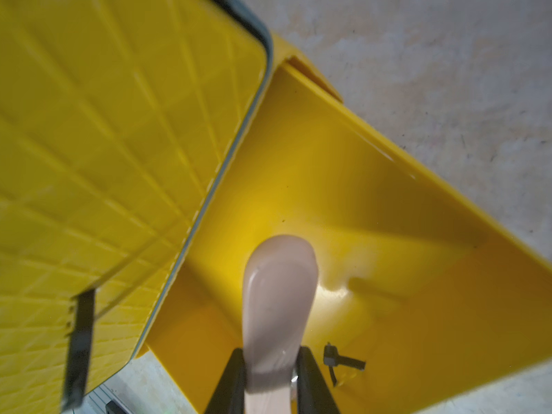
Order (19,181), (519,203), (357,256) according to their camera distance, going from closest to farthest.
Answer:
(19,181), (519,203), (357,256)

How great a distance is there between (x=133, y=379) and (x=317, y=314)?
1.150 ft

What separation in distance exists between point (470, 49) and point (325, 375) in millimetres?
181

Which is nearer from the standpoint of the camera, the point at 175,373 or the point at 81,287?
the point at 81,287

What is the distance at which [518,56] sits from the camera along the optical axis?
9.8cm

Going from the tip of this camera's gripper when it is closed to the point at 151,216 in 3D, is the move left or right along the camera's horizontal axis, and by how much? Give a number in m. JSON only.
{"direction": "left", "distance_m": 0.037}

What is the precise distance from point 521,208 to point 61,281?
0.566ft

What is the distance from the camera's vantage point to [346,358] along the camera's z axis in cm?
12.2

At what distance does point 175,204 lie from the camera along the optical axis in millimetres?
74

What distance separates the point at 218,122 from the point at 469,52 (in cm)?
11.6

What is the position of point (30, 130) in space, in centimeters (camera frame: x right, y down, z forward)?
(-4.0, -1.2, 3.8)

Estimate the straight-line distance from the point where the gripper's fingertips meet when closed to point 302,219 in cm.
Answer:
7.9

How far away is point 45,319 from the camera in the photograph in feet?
0.216

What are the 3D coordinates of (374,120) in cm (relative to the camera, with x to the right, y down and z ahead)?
(5.3, -4.3, 12.8)

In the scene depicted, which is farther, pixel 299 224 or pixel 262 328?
pixel 299 224

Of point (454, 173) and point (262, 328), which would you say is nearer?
point (262, 328)

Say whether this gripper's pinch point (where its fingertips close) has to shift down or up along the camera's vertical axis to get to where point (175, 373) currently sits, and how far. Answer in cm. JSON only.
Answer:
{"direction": "down", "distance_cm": 5.4}

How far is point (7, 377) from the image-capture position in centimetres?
7.0

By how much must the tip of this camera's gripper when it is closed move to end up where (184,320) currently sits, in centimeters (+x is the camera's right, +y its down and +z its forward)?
(-7.4, 3.2, 9.2)

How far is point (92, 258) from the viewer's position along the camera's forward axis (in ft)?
0.207

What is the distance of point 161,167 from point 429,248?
13.1 cm

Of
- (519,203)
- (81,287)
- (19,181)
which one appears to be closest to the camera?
(19,181)

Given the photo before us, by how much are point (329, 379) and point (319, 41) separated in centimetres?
18.8

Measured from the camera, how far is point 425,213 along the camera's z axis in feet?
0.398

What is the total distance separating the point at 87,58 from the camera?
0.125 ft

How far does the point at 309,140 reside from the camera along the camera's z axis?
142 millimetres

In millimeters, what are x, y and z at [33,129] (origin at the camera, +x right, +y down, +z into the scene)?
(-40, -12, 38)
